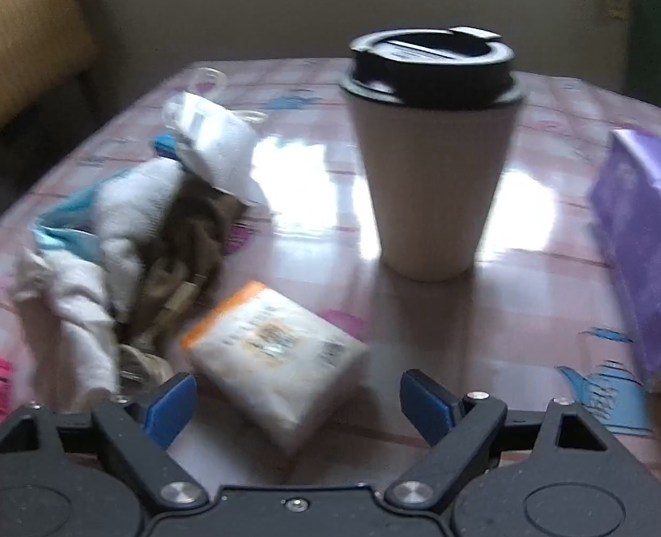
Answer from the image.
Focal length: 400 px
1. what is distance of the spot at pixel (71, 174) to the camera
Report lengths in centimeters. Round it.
35 centimeters
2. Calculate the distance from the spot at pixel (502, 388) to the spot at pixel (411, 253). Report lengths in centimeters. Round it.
8 centimeters
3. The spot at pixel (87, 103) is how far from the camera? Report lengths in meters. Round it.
1.06 meters
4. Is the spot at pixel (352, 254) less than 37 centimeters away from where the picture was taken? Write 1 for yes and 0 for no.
1
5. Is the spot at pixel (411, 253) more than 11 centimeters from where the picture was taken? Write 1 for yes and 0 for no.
1
